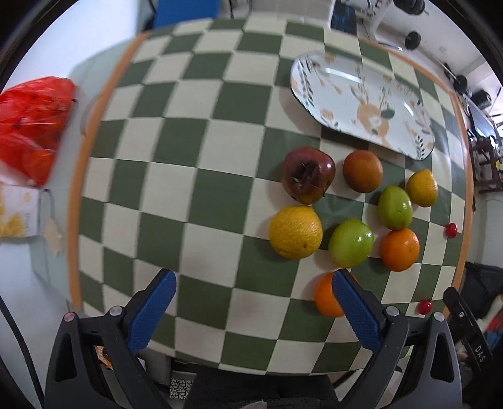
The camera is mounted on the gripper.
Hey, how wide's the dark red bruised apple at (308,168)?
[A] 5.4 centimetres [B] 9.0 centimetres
[A] 5.4 centimetres
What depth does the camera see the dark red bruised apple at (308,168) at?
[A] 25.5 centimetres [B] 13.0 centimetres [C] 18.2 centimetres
[C] 18.2 centimetres
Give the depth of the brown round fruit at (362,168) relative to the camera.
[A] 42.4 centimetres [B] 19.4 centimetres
[B] 19.4 centimetres
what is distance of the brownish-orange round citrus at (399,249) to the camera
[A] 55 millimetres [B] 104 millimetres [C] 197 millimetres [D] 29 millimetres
[C] 197 millimetres
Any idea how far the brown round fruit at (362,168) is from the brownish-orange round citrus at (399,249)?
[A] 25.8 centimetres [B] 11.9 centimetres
[B] 11.9 centimetres
